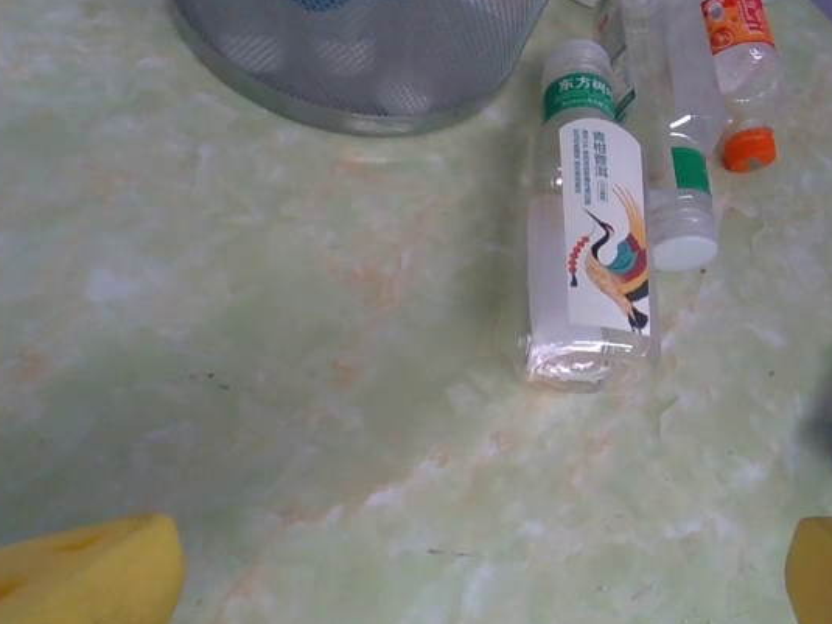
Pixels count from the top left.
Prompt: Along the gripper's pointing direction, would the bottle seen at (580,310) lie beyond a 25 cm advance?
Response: No

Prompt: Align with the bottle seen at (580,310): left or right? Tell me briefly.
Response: Right, judging by the image.

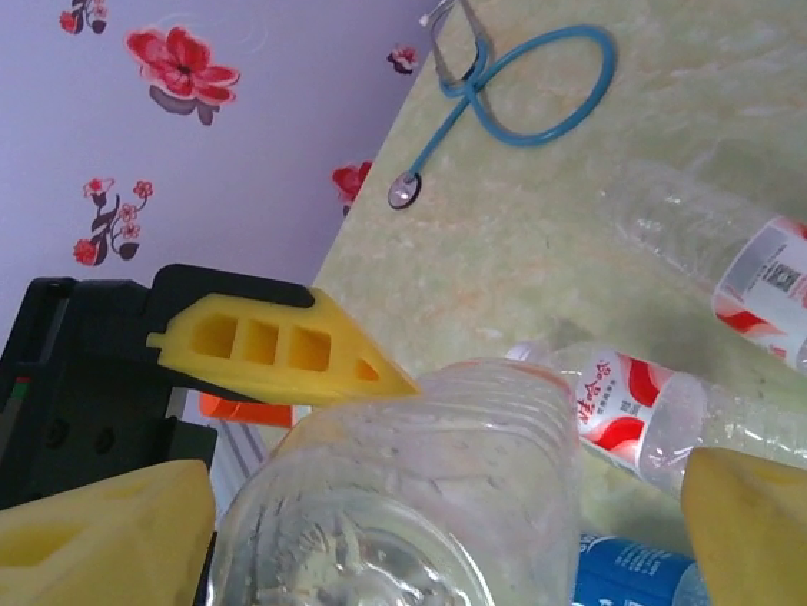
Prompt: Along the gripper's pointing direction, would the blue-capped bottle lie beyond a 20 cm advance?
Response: No

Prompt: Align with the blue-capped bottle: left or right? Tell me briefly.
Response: Right, judging by the image.

